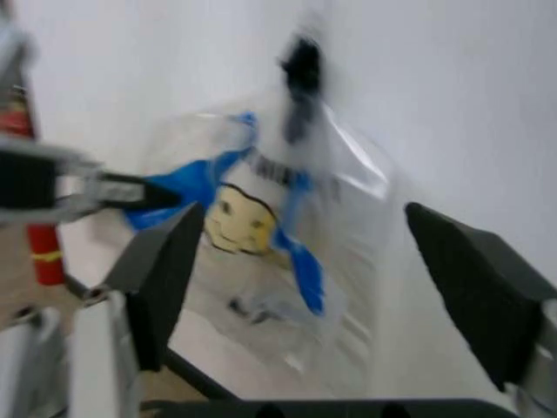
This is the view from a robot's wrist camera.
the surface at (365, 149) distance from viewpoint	39.6 centimeters
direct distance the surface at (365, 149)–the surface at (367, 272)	14.2 centimeters
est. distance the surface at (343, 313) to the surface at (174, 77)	44.2 centimeters
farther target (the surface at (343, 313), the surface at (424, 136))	the surface at (343, 313)
